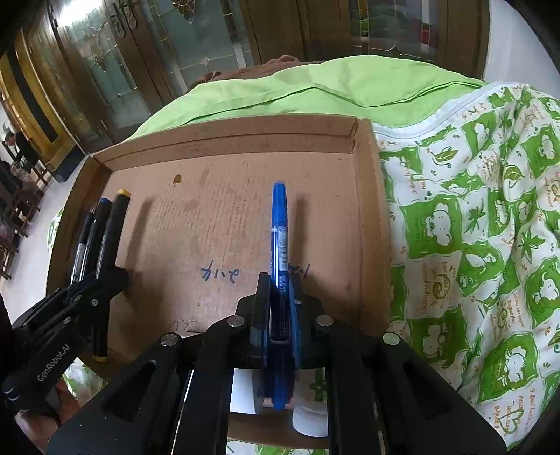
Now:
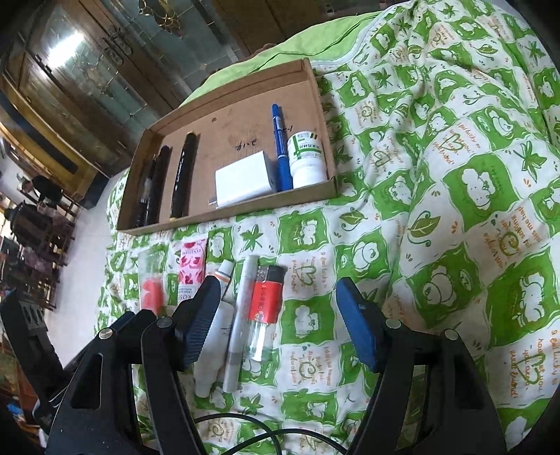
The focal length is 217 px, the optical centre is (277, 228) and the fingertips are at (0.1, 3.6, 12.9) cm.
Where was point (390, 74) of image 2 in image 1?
[483, 213]
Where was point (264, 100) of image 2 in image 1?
[266, 170]
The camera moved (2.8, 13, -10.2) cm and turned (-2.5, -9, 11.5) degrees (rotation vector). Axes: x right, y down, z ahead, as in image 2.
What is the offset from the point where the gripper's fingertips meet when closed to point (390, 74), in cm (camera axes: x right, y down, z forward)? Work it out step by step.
In image 1: (483, 213)
Lens distortion: too large to triangulate
Estimated depth ≈ 17.6 cm
Right of the camera ≈ 12.9 cm
Down from the camera ≈ -17.7 cm
From the fingertips = (right, down, depth) − fingertips = (12.9, -17.7, 17.6) − (0.1, 3.6, 12.9) = (12.8, -21.3, 4.7) cm
Between the fingers? no
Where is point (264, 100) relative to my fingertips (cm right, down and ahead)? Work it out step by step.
In image 1: (266, 170)
Lens distortion: too large to triangulate
Estimated depth ≈ 26.4 cm
Right of the camera ≈ -1.8 cm
Down from the camera ≈ -17.8 cm
From the fingertips = (right, down, depth) − fingertips = (-1.8, -17.8, 26.4) − (0.1, 3.6, 12.9) = (-1.9, -21.4, 13.5) cm
Between the fingers? no
